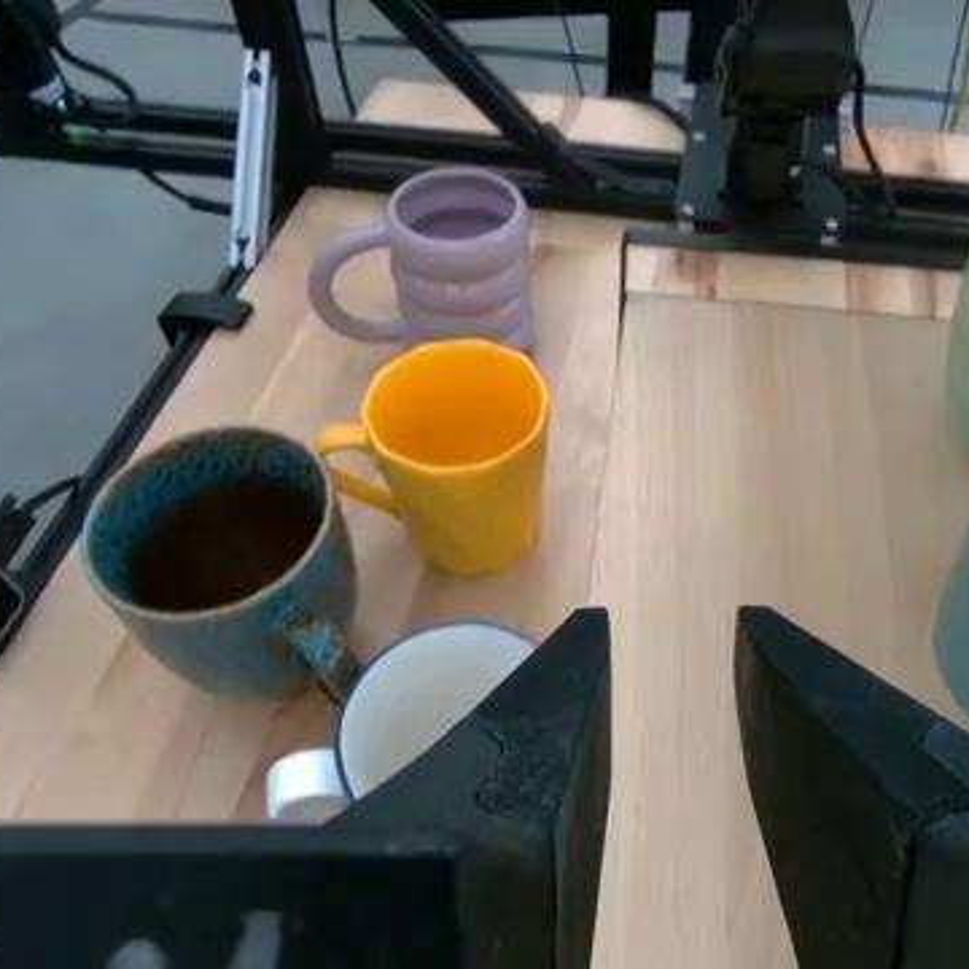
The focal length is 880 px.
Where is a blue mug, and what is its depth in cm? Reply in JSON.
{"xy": [219, 555], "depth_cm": 41.2}
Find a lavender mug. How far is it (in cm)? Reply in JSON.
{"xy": [453, 305], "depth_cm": 51.2}
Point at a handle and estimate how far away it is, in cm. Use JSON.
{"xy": [370, 238], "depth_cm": 50.1}
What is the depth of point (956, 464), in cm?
33.7
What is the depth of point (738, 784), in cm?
25.6
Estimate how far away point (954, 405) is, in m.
0.33
